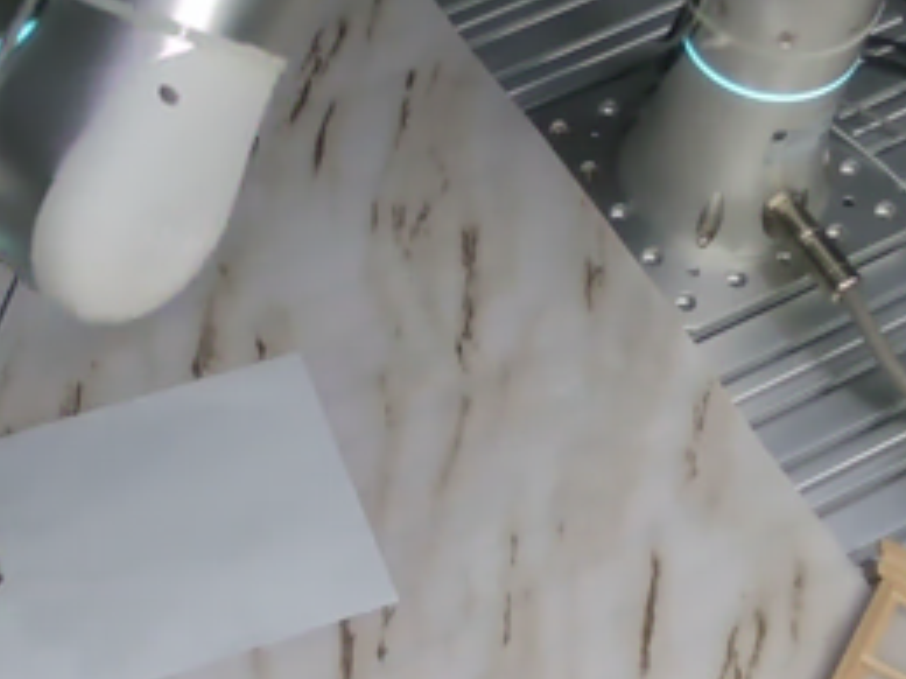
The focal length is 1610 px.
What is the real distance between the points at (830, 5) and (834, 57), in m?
0.055
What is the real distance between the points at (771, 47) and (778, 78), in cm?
2.9
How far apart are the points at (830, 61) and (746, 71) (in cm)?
5.3
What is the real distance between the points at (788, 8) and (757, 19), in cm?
2.3
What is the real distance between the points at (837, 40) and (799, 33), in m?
0.030
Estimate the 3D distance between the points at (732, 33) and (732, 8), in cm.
1.8
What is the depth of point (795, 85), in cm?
106.4
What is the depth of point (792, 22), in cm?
101.5
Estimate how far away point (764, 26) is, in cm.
102.5
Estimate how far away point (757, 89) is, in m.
1.071
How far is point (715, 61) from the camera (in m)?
1.074
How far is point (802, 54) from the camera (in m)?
1.038
